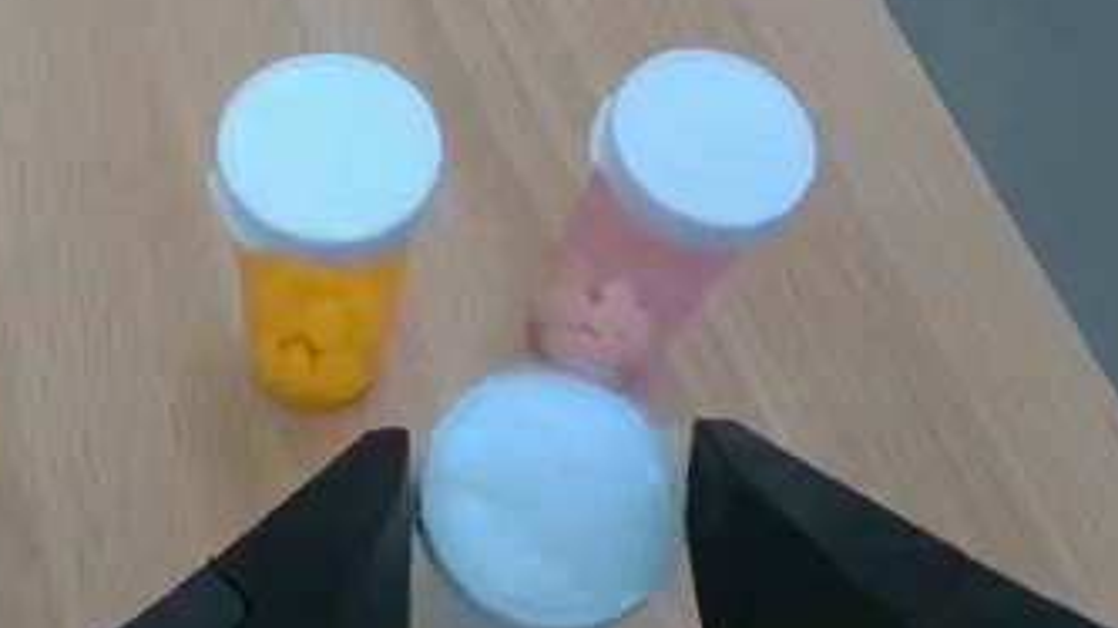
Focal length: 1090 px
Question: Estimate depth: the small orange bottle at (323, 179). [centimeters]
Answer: 12.5 cm.

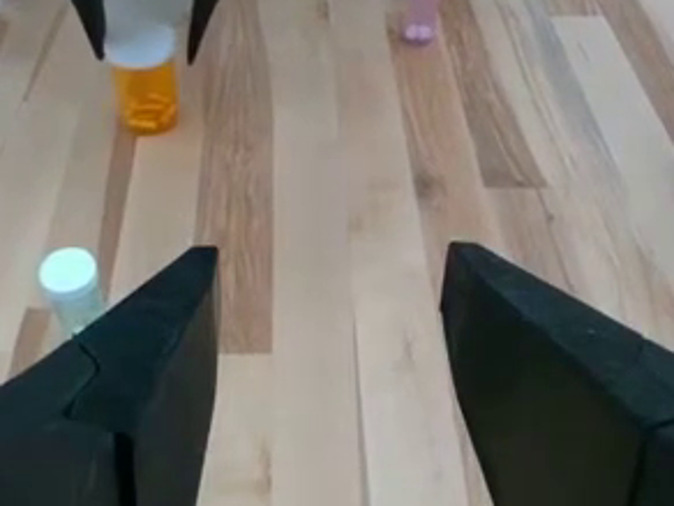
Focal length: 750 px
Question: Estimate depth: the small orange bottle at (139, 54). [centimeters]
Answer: 45.4 cm.

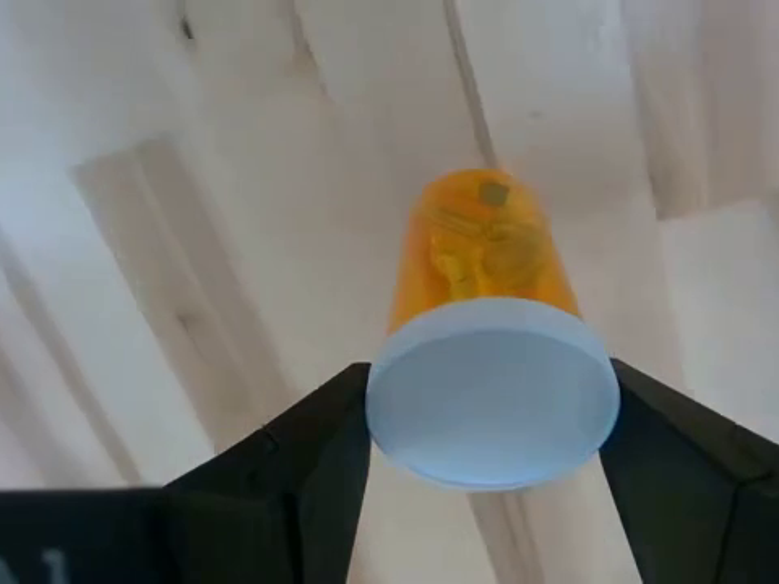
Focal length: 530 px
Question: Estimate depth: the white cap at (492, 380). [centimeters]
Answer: 9.0 cm.

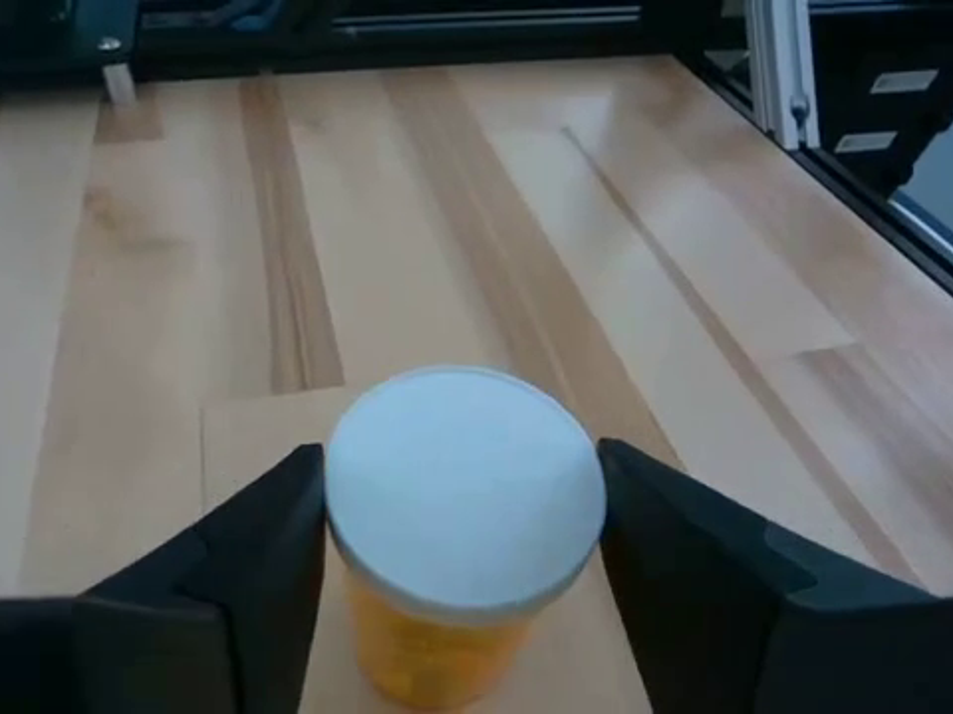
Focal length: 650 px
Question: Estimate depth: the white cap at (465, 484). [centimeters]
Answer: 9.7 cm.

